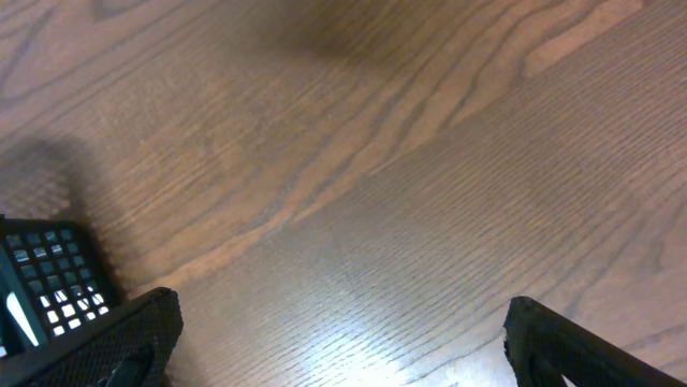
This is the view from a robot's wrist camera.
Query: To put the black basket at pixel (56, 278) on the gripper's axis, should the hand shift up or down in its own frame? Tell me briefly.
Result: Move down.
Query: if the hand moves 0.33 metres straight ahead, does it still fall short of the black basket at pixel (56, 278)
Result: No
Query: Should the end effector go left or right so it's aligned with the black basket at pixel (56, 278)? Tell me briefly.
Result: My answer: left.
